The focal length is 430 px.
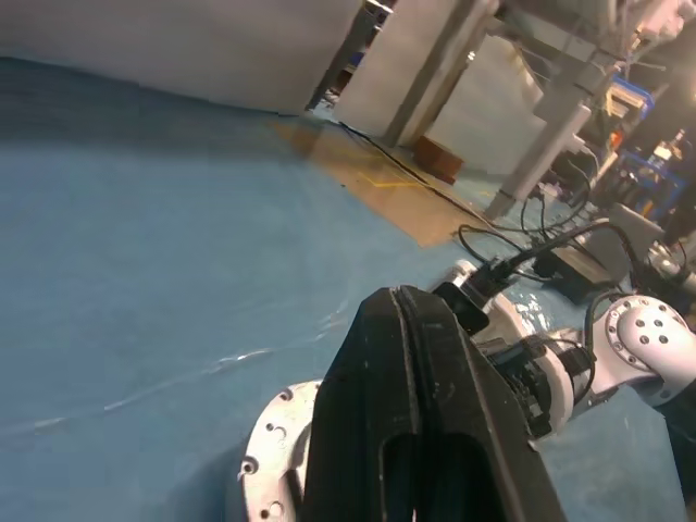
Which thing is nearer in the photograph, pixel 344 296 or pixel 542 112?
pixel 344 296

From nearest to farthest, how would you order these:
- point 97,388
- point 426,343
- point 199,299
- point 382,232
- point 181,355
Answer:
point 426,343 < point 97,388 < point 181,355 < point 199,299 < point 382,232

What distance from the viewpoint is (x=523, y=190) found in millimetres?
922

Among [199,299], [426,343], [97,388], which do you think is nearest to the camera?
[426,343]

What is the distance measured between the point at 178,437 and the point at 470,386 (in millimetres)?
183

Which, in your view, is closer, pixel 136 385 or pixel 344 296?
pixel 136 385

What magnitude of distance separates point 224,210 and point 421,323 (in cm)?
36.6

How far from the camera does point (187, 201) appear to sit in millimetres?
395

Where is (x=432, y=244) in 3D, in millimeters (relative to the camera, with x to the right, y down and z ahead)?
(116, -27, 613)

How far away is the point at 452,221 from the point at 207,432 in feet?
2.110

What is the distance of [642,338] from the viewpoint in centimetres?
29.3

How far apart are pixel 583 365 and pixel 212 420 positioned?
22.5 centimetres

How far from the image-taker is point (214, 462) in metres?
0.201

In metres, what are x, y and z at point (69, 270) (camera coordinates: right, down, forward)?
(-0.172, 0.004, 0.259)

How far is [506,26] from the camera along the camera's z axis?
3.095 ft

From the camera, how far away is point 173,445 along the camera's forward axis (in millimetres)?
199

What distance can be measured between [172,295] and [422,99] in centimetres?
88.8

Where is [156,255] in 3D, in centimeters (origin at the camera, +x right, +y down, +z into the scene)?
(-14.1, -0.6, 30.9)

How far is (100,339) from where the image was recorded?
22.8cm

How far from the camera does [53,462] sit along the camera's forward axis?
17.0 cm

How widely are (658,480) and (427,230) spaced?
404mm

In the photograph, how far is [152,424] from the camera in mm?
202

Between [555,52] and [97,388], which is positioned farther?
[555,52]
